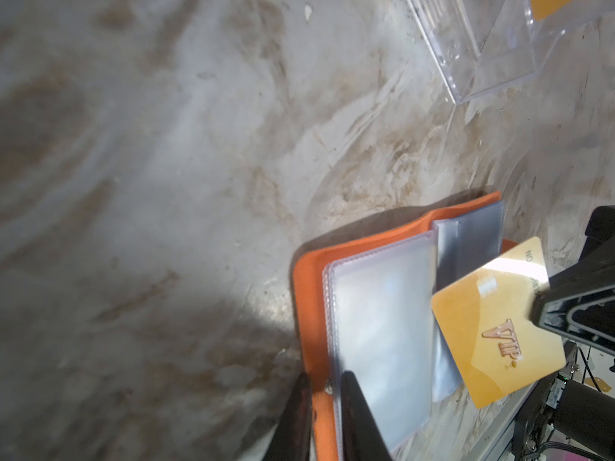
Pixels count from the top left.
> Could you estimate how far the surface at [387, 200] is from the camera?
0.106m
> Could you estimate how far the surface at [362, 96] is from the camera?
0.093m
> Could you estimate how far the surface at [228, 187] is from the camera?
0.073m
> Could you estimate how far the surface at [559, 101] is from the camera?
0.197m
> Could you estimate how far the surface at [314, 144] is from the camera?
0.085m
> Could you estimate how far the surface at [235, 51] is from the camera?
0.069m
